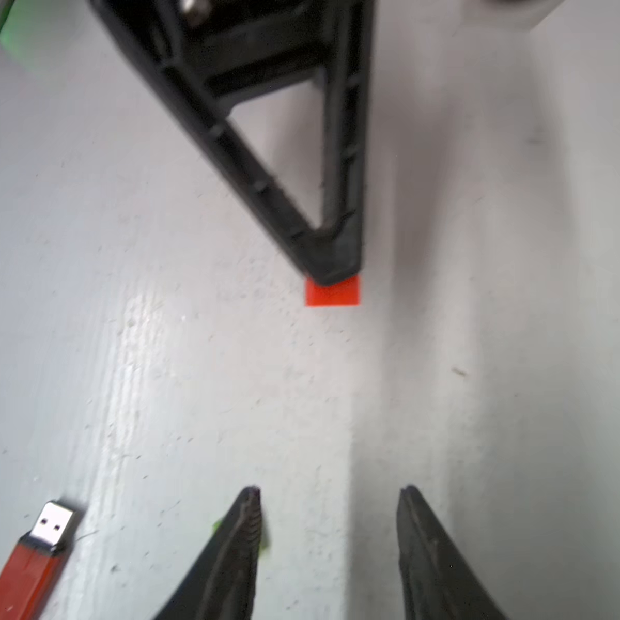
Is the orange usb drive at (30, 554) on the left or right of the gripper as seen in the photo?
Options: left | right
left
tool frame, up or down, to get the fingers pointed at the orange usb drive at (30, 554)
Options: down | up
down
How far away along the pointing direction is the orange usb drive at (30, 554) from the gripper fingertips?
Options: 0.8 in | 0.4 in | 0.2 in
0.8 in
